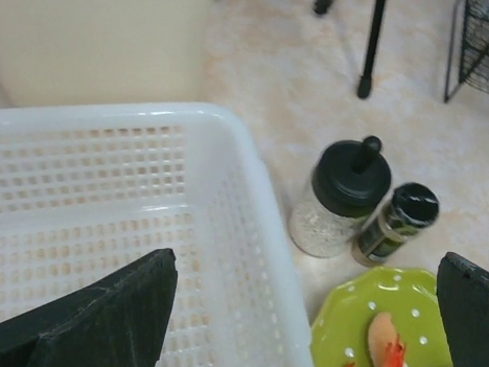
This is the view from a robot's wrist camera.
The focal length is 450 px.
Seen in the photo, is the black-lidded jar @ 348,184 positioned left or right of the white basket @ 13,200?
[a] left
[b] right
[b] right
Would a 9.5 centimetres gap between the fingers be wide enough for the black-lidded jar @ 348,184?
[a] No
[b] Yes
[b] Yes
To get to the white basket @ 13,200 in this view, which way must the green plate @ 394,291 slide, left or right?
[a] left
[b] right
[a] left
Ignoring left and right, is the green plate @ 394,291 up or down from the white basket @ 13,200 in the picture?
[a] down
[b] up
[a] down
